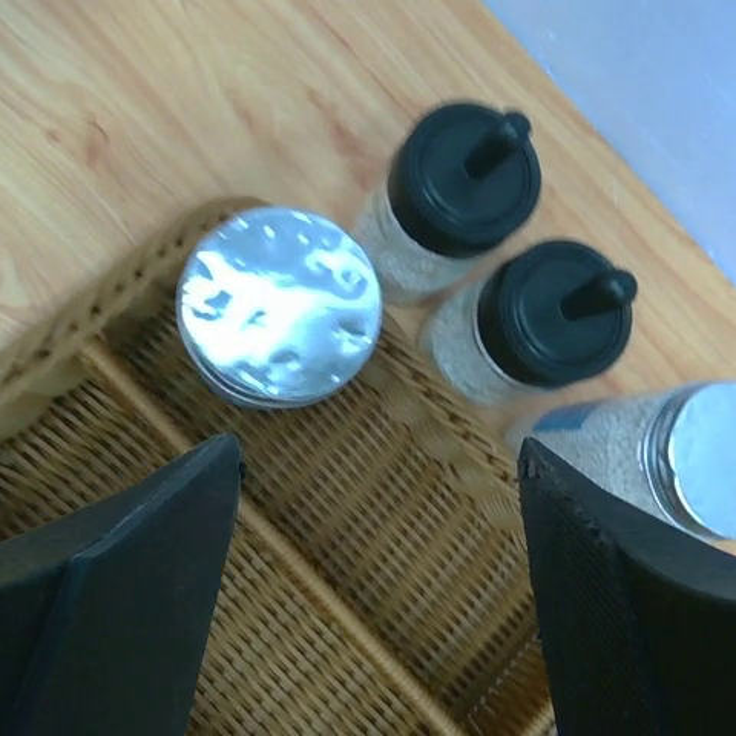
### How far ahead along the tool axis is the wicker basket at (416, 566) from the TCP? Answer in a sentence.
The approach-axis offset between the TCP and the wicker basket at (416, 566) is 0.060 m.

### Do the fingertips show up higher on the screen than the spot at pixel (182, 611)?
Yes.

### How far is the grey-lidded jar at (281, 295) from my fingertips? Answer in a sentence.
From the end effector fingertips to the grey-lidded jar at (281, 295) it is 0.063 m.

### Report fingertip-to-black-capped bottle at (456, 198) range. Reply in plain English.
Straight-line range from the fingertips to the black-capped bottle at (456, 198): 0.149 m.

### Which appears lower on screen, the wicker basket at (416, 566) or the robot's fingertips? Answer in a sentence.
The wicker basket at (416, 566) is lower in the image.

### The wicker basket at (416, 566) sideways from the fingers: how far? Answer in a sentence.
Compared with the fingertips, the wicker basket at (416, 566) sits off to the side by 0.015 m right.

